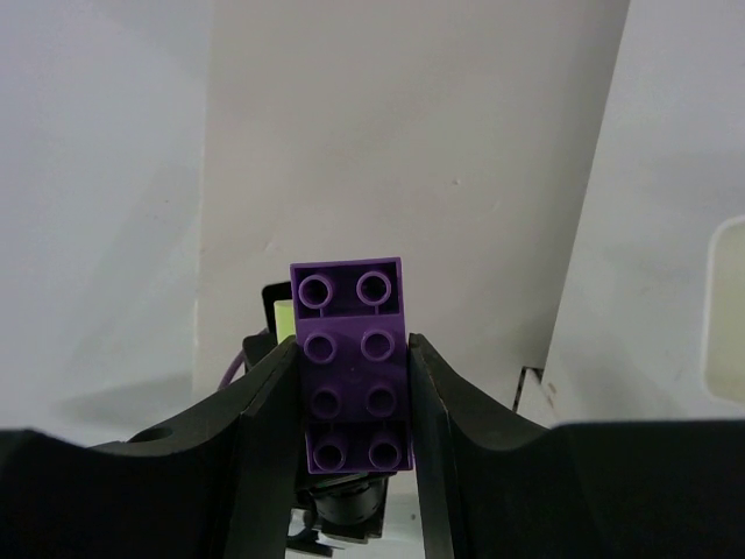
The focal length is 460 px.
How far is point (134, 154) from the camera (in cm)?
67.6
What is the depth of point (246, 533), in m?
0.076
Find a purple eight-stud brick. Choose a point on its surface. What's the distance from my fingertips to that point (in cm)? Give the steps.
Where the fingertips would meet: pixel (358, 342), depth ≈ 14.9 cm
Purple eight-stud brick: pixel (353, 367), depth ≈ 12.8 cm
Ahead = object depth − fingertip depth = 12.8 − 14.9 = -2.1 cm
Right of the fingertips ≈ -0.1 cm
Down from the fingertips ≈ 0.4 cm
Straight-line distance = √(ahead² + right² + down²) = √((-2.1)² + (-0.1)² + 0.4²) = 2.1 cm
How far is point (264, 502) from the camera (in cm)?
8.7
